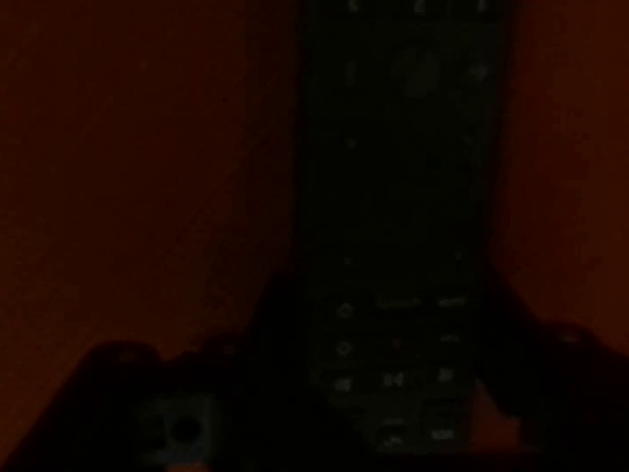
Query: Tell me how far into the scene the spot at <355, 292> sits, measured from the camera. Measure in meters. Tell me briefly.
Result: The spot at <355, 292> has a depth from the camera of 0.148 m.
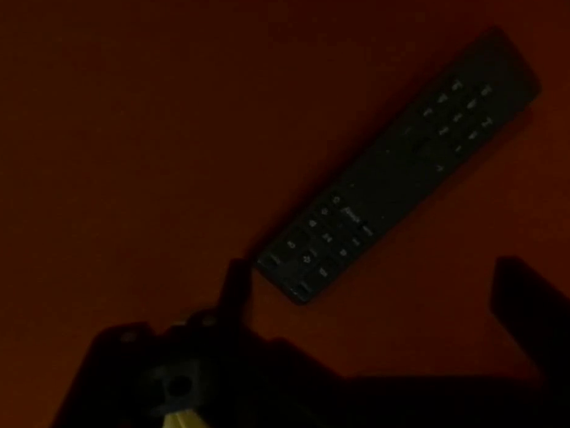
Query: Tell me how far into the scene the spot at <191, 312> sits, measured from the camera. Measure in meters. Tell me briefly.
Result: The spot at <191, 312> has a depth from the camera of 0.285 m.
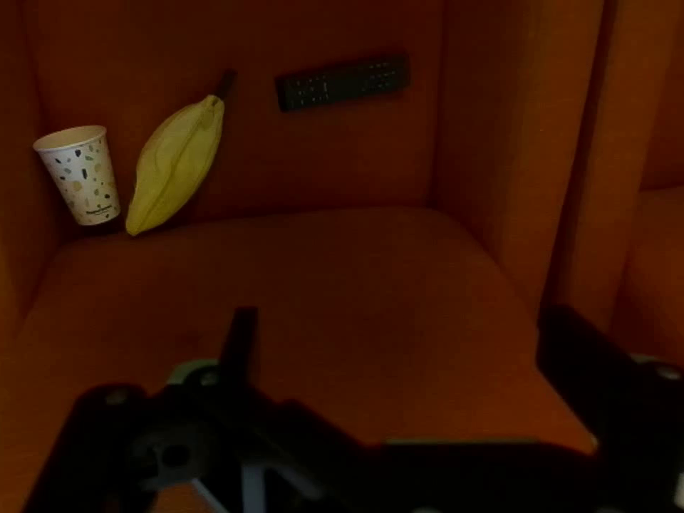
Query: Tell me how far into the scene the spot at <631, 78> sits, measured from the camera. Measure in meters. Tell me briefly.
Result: The spot at <631, 78> has a depth from the camera of 0.602 m.
